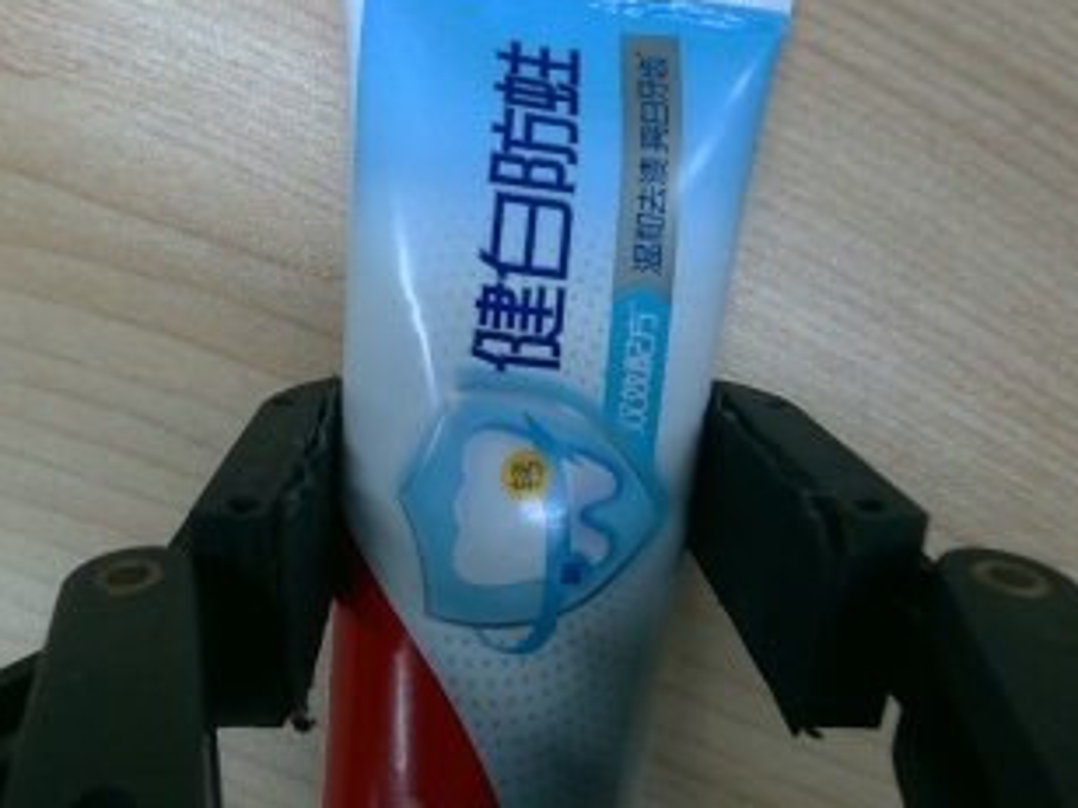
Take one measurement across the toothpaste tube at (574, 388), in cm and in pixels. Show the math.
Real size ≈ 3.7 cm
Edges: (347, 382), (704, 392)
Size in pixels = √((704 − 347)² + (392 − 382)²) = 357 px
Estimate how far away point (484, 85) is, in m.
0.09
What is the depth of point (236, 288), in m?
0.11
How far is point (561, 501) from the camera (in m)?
0.08
